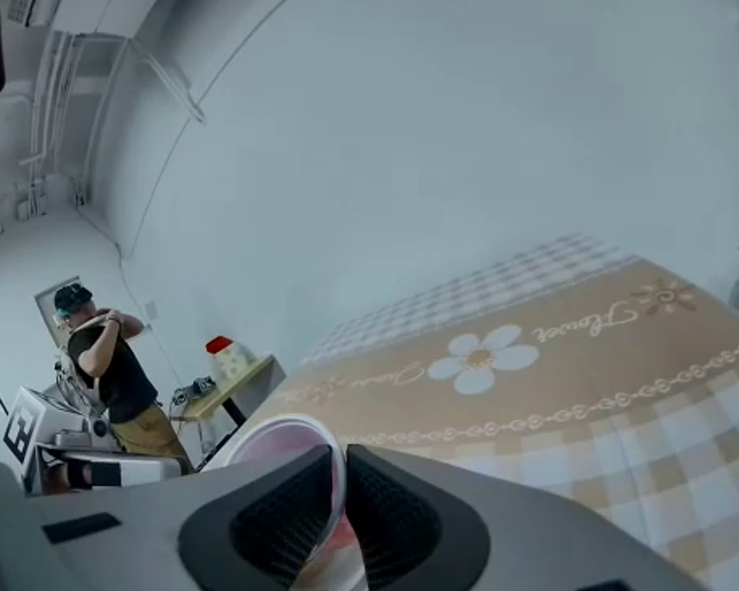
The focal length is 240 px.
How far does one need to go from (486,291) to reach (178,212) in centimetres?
171.6

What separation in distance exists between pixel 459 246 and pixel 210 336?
1.720 meters

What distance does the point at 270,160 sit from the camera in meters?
0.962

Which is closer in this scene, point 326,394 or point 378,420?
point 378,420

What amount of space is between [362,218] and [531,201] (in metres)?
0.598

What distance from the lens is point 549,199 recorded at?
702mm

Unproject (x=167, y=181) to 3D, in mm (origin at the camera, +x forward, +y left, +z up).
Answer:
(1196, 1265, 780)

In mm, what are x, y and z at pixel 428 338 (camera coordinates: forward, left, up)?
(545, -135, -96)

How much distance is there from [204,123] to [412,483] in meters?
1.596

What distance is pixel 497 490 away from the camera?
60mm

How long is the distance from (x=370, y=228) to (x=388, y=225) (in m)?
0.071

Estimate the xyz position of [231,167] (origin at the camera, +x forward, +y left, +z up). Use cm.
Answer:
(103.0, 65.8, 65.5)

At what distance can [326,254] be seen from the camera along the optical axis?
1037 millimetres

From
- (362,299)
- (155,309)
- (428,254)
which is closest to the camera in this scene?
(428,254)

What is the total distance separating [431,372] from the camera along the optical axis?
41.7 cm

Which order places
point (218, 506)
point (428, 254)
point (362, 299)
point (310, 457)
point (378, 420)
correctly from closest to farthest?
point (218, 506), point (310, 457), point (378, 420), point (428, 254), point (362, 299)

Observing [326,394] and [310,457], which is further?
[326,394]

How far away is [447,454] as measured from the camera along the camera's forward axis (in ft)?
0.798

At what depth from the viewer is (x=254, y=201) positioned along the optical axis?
105.9cm

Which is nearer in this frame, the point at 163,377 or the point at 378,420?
the point at 378,420

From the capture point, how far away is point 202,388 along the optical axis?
115.8 centimetres

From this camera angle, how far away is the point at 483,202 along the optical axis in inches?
30.64

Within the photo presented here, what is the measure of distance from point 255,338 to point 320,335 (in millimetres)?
495
